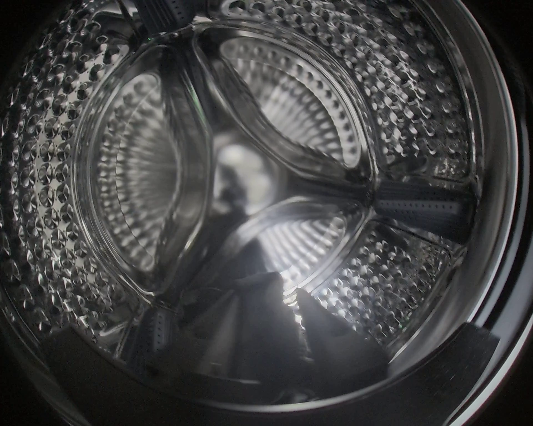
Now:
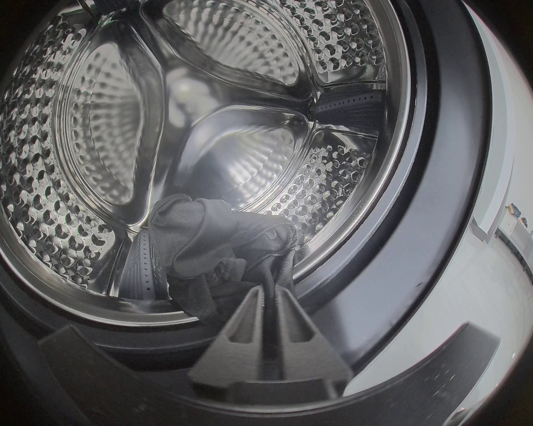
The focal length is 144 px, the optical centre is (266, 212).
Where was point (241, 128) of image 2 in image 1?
[294, 216]
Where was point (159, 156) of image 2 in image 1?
[192, 233]
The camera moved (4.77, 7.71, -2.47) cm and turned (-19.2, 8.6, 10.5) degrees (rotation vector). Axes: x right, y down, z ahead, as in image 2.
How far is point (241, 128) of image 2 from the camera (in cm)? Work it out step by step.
In image 1: (294, 216)
Lens distortion: too large to triangulate
Depth ≈ 22.6 cm
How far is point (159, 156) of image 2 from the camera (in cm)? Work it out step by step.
In image 1: (192, 233)
Lens distortion: too large to triangulate
Depth ≈ 18.4 cm
